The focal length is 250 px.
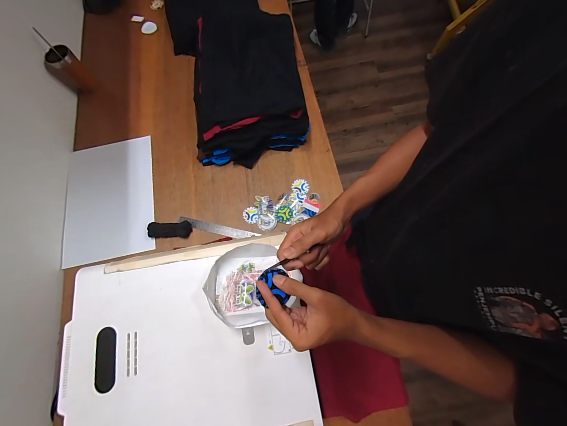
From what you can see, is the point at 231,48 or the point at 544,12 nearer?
the point at 544,12

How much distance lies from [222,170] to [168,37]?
67.4 cm

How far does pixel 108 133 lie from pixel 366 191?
0.973 m

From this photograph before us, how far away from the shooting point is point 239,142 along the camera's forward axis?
0.763 meters

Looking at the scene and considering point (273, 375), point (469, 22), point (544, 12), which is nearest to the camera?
point (544, 12)

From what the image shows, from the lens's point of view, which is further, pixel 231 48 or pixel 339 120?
pixel 339 120

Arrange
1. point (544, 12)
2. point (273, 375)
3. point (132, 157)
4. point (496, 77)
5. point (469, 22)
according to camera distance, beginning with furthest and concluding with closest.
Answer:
point (469, 22) > point (132, 157) > point (273, 375) > point (496, 77) > point (544, 12)

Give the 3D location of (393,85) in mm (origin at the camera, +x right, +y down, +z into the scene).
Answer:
(843, -979, 1879)

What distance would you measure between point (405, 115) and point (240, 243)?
1.760 metres

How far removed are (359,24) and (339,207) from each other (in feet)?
7.729

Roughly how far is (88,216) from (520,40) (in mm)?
1168

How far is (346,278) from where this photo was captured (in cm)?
69.2

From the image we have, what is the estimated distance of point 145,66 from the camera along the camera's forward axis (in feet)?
3.249

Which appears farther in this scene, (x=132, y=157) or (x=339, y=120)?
(x=339, y=120)

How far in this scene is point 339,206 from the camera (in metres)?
0.410

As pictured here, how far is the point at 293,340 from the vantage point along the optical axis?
31.2cm

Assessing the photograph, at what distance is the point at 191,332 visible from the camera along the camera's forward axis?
53.2cm

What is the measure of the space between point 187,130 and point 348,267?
70.7 centimetres

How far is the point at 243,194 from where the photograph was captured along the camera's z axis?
31.41 inches

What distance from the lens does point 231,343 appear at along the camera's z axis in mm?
519

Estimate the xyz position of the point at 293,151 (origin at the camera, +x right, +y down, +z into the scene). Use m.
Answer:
(0.034, -0.210, 0.836)

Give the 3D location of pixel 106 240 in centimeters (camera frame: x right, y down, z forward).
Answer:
(-68.1, 10.6, 94.7)

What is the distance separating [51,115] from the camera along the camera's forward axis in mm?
842
